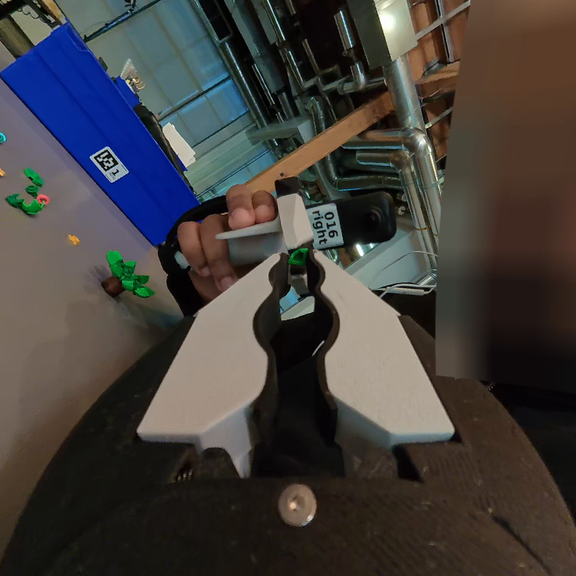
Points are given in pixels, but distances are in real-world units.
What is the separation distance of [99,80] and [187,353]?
1.568ft

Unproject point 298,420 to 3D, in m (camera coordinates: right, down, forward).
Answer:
(0.011, 0.119, 0.289)

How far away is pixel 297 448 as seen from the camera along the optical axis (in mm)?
266

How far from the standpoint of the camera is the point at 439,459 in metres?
0.059

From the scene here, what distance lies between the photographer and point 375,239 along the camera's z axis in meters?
0.288

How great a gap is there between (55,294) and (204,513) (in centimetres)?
20.5

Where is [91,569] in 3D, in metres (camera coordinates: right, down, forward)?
(-0.027, 0.038, 0.045)

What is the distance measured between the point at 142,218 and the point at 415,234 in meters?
3.444

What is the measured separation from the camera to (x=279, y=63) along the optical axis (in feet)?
15.627

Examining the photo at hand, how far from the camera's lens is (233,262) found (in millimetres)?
250

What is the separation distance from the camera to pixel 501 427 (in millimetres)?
64

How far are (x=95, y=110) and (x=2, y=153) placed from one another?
20.4cm

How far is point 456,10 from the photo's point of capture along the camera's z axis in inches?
98.03

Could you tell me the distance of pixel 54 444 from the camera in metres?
0.136

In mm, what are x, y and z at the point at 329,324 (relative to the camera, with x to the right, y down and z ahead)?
(13, 11, 99)

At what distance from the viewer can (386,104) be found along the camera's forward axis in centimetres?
307.3
